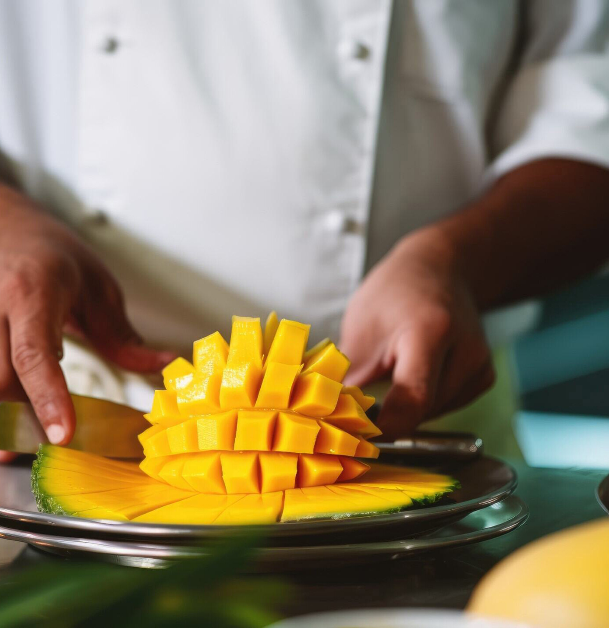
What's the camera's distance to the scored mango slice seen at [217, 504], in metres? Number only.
0.581
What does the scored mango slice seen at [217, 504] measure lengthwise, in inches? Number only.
9.4
